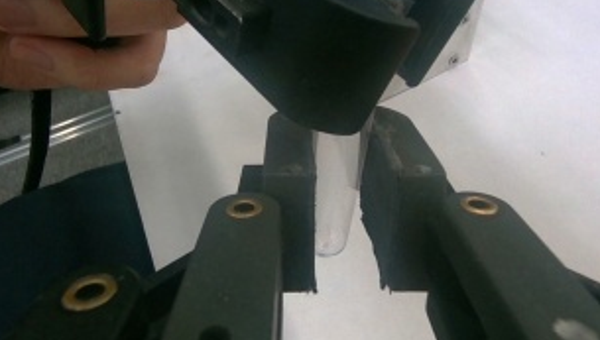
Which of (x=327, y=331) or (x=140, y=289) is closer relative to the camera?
(x=140, y=289)

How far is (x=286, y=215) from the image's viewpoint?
79 mm

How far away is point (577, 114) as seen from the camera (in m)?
0.246

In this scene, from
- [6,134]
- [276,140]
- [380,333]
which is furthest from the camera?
[6,134]

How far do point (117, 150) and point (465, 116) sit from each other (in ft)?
3.539

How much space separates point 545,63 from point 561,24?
0.048 metres

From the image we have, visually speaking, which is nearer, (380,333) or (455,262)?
(455,262)

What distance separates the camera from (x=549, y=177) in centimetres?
22.3

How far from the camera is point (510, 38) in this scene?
0.294 m

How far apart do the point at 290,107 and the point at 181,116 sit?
8.70 inches

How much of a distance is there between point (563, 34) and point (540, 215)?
15.7cm

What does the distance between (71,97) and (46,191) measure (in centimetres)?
113.3

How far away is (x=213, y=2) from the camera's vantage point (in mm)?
66

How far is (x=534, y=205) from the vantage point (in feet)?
0.702

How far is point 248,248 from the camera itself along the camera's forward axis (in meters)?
0.064

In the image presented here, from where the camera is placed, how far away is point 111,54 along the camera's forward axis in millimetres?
143

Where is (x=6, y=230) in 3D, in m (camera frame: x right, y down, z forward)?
(-0.189, 0.039, 0.279)

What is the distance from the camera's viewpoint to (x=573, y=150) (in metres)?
0.232

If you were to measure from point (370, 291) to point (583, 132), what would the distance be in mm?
155

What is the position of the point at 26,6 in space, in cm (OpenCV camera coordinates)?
(-7.9, -4.7, 12.1)

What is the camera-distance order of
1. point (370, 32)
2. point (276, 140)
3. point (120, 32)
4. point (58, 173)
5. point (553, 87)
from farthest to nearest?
1. point (58, 173)
2. point (553, 87)
3. point (120, 32)
4. point (276, 140)
5. point (370, 32)

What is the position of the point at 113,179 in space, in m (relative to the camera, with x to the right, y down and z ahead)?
(-0.137, 0.007, 0.315)

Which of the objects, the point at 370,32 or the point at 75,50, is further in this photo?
the point at 75,50
